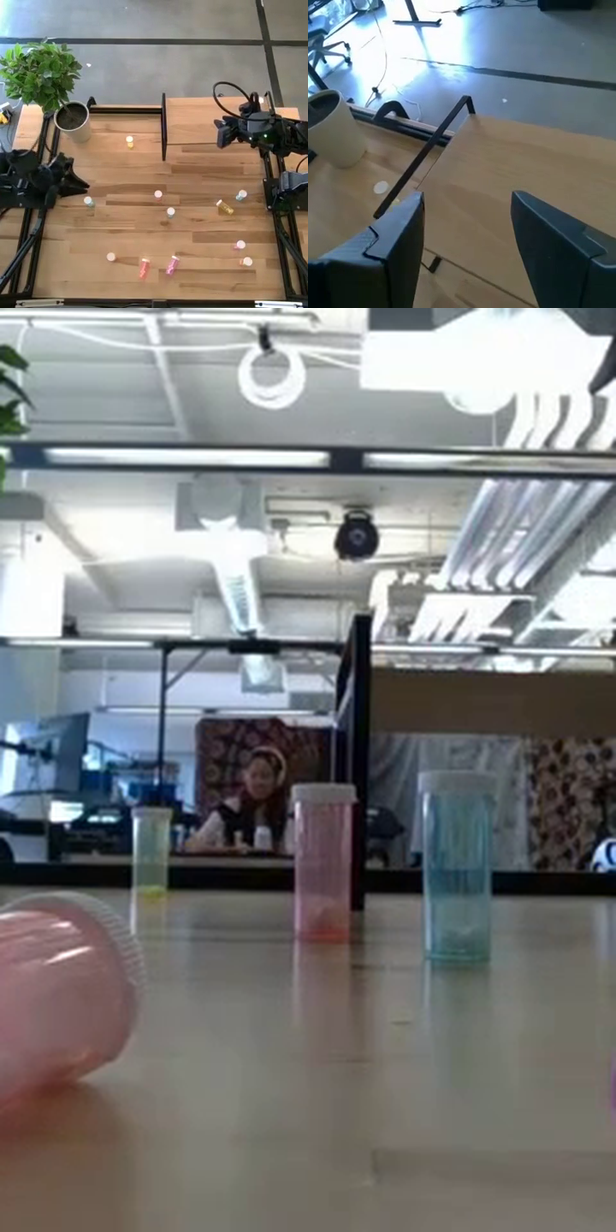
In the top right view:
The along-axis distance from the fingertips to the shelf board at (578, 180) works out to 17.1 centimetres.
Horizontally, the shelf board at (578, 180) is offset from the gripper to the right.
